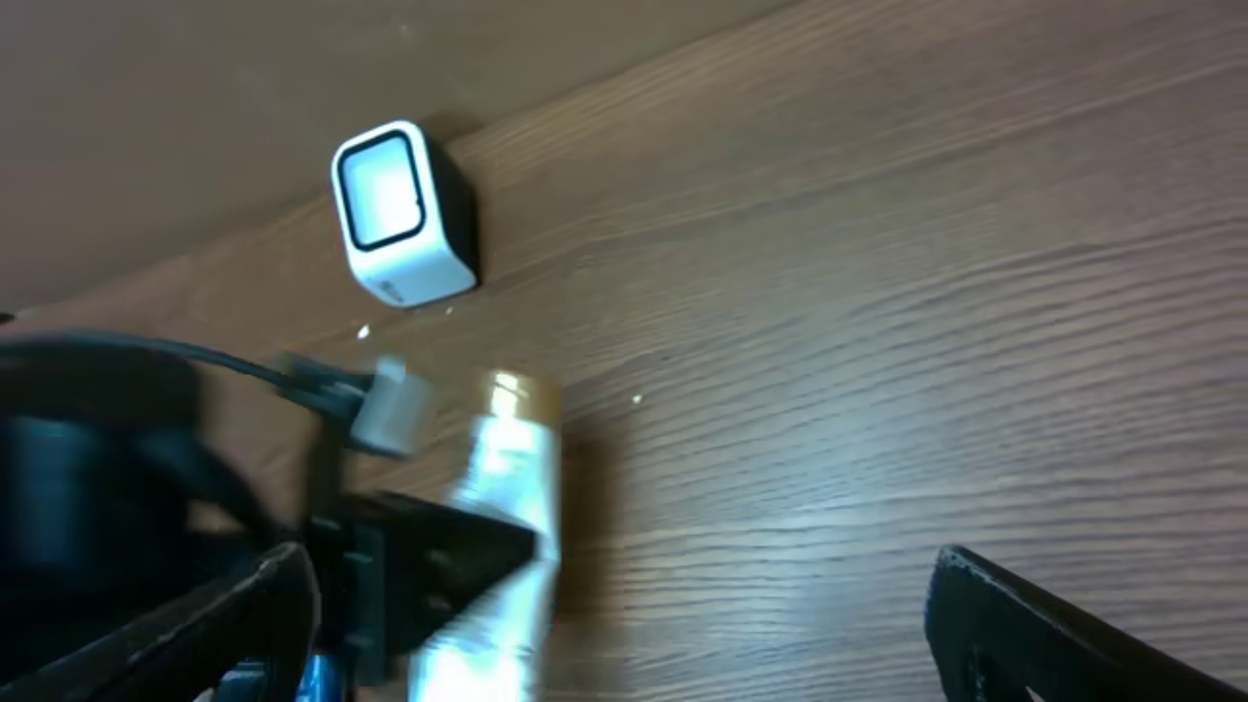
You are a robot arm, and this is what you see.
To slide the white barcode scanner seen at (400, 186) toward the centre of the photo, which side of it should you push on, right or left?
A. left
B. right
A.
With the gripper at the image centre, which of its sides is less likely to bump the white barcode scanner seen at (400, 186), left or right?
A. left
B. right
B.
